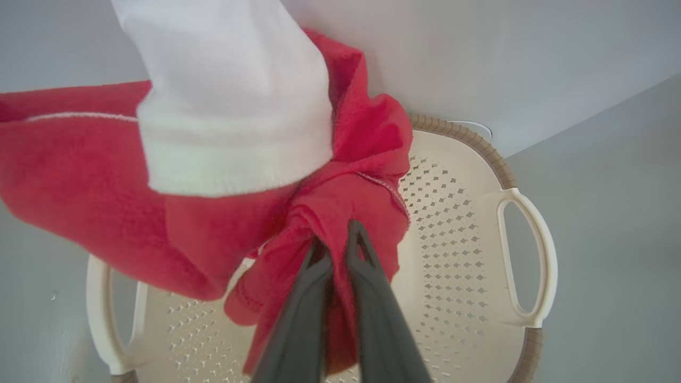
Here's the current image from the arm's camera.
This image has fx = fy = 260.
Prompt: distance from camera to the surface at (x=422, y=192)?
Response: ~10.3in.

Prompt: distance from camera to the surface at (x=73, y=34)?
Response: ~6.0in.

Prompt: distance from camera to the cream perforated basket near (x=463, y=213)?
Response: ~9.1in.

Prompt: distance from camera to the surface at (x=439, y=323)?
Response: ~8.9in.

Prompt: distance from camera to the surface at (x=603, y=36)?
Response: ~6.3in.

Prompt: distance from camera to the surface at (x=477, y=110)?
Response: ~10.0in.

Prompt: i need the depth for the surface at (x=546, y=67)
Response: ~7.6in.

